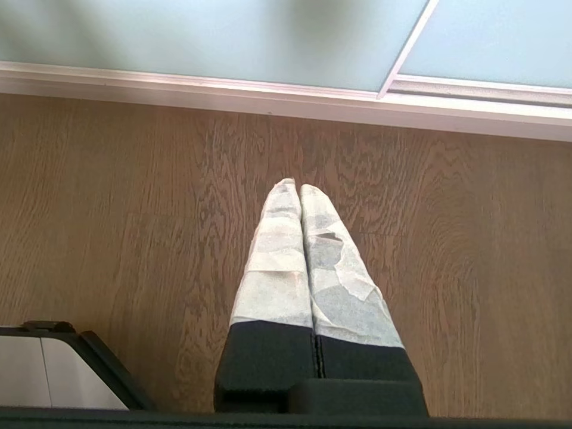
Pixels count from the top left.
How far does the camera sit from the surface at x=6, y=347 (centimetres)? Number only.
37.9

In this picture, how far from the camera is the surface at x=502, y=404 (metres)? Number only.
0.657

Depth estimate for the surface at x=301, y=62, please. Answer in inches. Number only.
24.2

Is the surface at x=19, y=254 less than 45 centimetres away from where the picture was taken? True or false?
False

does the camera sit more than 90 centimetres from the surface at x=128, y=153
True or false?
False

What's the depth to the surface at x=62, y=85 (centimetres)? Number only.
69.2

